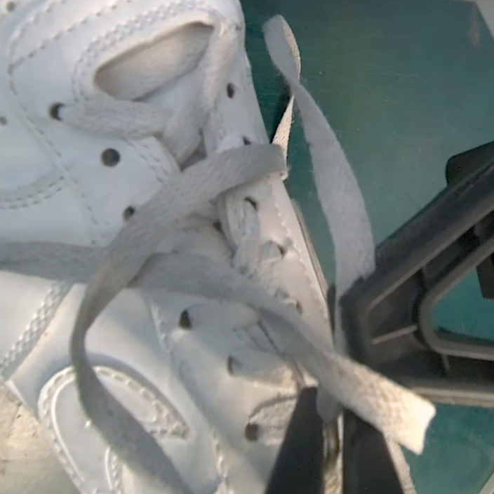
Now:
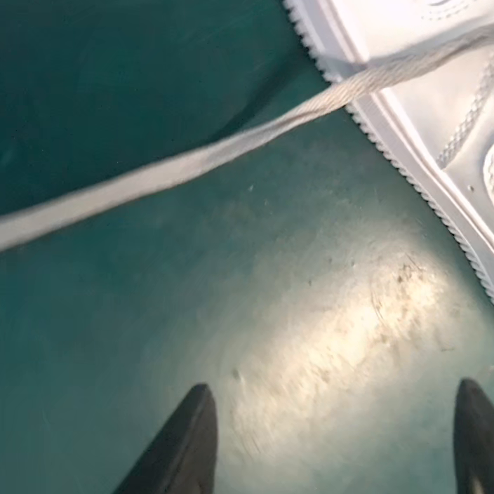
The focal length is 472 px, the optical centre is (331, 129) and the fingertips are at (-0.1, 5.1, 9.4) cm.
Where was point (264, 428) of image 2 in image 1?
out of view
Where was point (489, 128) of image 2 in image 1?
[51, 354]
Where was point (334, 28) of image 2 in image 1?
out of view
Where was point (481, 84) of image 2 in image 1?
[44, 302]
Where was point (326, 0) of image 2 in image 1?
out of view
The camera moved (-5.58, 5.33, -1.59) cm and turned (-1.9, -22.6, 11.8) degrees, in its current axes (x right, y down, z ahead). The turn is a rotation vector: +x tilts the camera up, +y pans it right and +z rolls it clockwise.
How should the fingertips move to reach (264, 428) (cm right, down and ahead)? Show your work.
In image 1: out of view, so can't triangulate
Estimated depth ≈ 18.1 cm
Right of the camera ≈ -2.5 cm
Down from the camera ≈ 10.6 cm
From the fingertips = (right, down, depth) − fingertips = (-2.5, 10.6, 18.1) − (-0.1, 5.1, 9.4) = (-2.4, 5.5, 8.7) cm
Between the fingers? no
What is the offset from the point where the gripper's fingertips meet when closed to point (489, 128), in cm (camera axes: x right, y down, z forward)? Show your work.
In image 1: (51, 354)
Lens distortion: small
Corrected for the turn = (51, 354) rotated by (1.9, 22.6, -11.8) degrees = (307, 338)
Shift in y = 338 − 128 = 210 px
Pixels from centre = 338 − 129 = 209 px
Depth = (focal length × move down − pixels from centre × move ahead) ÷ shift = (472 × 5.33 − 209 × (-1.59)) ÷ 210 = (2515.76 − (-332.31)) ÷ 210 = 2848.07 ÷ 210 = 13.6 cm
Right of the camera = (x − centre x) × depth ÷ focal length = (489 − 331) × 13.6 ÷ 472 = 4.6 cm
Down from the camera = (y − centre y) × depth ÷ focal length = (128 − 129) × 13.6 ÷ 472 = 0.0 cm
From the fingertips = (right, down, depth) − fingertips = (4.6, 0.0, 13.6) − (-0.1, 5.1, 9.4) = (4.7, -5.1, 4.2) cm
Between the fingers? no
